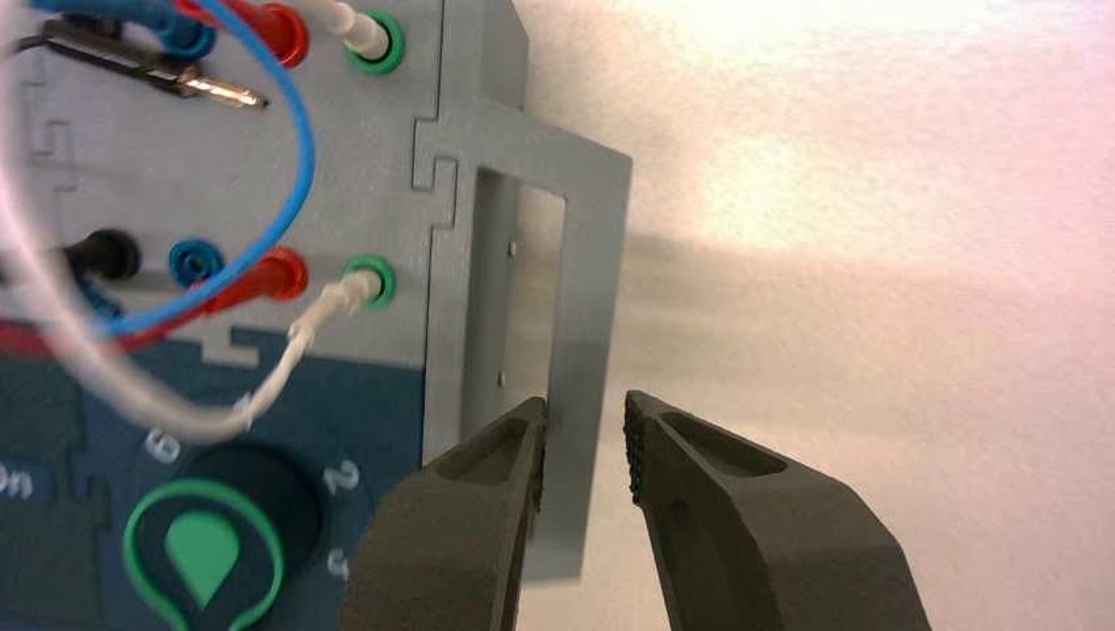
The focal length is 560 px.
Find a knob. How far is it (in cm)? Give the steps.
Position in the image: (222, 531)
Edge pixels: (169, 482), (279, 592)
Size in the image = √((279 - 169)² + (592 - 482)²) = 156 px
Real size ≈ 3.9 cm
Distance from the camera = focal length × real size / size in the image = 560 × 3.9 / 156 = 14.0 cm
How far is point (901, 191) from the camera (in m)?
0.206
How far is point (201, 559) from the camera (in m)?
0.141
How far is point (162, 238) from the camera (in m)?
0.144
